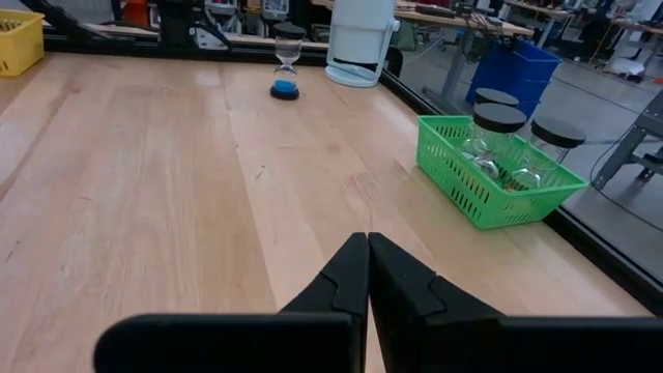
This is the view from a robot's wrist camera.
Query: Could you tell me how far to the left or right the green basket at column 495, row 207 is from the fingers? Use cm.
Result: From here, 13.7cm right.
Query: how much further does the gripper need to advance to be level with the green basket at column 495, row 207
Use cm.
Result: Approx. 18.6cm.
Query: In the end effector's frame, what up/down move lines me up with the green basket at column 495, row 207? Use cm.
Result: It's 6.9cm down in the gripper's frame.
